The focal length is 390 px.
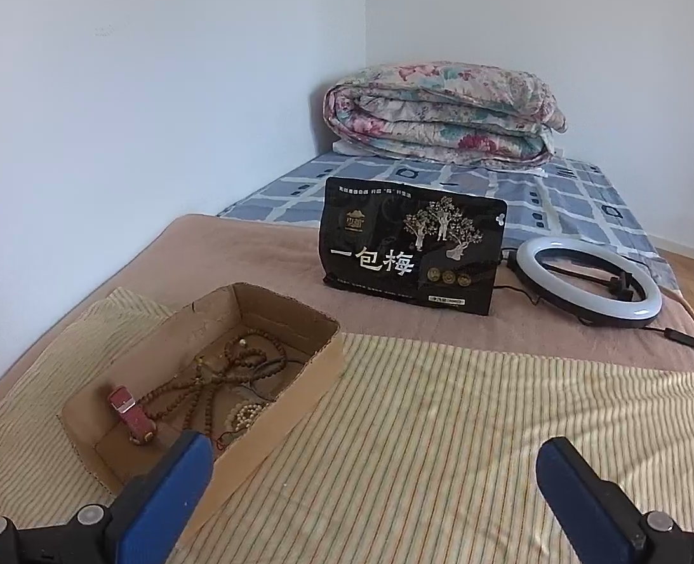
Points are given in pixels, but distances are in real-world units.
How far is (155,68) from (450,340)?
71.2 centimetres

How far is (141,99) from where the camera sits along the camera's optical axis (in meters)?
0.60

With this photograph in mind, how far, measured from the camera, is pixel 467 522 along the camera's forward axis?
252 mm

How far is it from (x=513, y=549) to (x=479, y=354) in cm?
22.2

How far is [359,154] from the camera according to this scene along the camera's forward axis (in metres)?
1.23

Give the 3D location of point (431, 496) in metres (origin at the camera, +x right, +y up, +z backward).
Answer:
(0.067, -0.171, -0.274)

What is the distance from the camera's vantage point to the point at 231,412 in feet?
1.15

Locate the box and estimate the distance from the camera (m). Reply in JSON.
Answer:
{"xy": [330, 362], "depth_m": 0.363}

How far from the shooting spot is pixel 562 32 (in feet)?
3.77

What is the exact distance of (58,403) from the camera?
14.25 inches

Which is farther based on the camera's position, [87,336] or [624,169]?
[624,169]

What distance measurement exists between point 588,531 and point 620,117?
174.1 cm

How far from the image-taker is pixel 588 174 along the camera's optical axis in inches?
46.05

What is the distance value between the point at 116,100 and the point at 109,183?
151 millimetres

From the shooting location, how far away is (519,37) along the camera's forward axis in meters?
1.23

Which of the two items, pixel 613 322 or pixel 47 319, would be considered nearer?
pixel 613 322

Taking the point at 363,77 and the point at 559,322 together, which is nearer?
the point at 559,322

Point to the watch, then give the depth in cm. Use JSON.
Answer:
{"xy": [130, 412], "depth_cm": 29.1}

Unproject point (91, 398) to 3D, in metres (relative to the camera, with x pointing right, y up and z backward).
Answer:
(-0.255, -0.107, -0.313)
